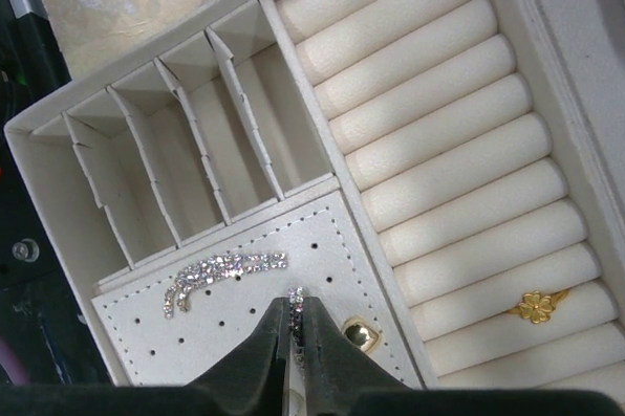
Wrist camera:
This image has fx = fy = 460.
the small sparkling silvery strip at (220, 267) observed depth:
6.0 inches
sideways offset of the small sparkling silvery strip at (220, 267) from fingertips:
1.0 inches to the left
